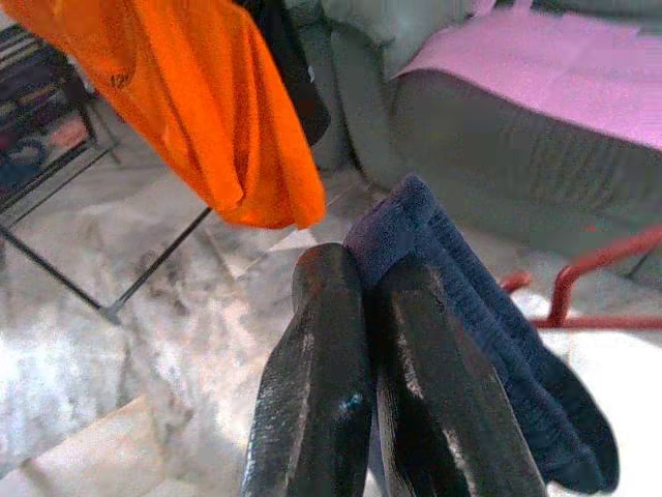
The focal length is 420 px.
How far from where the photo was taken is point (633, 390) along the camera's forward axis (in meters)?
0.763

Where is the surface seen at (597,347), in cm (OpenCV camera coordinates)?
(51.9, 19.6, 82.3)

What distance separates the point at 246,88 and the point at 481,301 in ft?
1.946

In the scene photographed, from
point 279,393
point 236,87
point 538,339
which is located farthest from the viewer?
point 236,87

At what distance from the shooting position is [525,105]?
68.8 centimetres

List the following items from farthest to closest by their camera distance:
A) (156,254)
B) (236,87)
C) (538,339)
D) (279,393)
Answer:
(156,254) > (236,87) > (538,339) > (279,393)

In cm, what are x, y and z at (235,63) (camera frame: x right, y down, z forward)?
(-14.3, -26.6, 60.2)

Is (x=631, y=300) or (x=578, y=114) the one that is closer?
(x=578, y=114)

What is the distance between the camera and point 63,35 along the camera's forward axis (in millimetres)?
580

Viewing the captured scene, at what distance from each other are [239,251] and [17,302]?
0.603m

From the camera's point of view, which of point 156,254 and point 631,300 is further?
point 156,254

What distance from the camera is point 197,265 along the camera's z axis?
1083 mm

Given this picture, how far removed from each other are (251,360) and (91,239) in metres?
0.675

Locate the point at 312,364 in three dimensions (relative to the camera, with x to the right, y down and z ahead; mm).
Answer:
(-3, 17, 60)

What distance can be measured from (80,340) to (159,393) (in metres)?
0.278

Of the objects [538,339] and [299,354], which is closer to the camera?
[299,354]

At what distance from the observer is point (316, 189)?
76.5 centimetres

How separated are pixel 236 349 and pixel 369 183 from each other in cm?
58.2

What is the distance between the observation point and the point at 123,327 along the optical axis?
993 millimetres

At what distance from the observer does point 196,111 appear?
2.050 ft

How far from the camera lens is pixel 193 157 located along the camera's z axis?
0.685 meters

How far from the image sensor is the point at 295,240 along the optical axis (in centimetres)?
109.6

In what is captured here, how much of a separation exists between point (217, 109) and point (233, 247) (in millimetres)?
517
